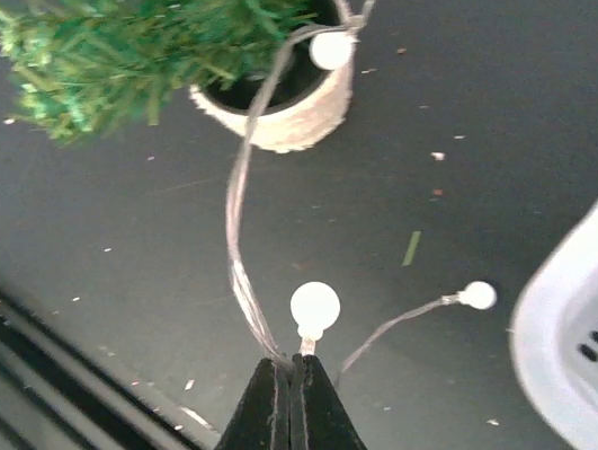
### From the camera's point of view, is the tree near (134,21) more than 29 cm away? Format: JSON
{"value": false}

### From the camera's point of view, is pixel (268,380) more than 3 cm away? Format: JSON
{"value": true}

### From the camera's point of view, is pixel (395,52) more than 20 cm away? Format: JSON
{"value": true}

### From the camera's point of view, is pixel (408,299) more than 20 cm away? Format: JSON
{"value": true}

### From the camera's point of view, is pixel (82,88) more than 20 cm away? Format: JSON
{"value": false}

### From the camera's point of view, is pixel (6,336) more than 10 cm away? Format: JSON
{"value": true}

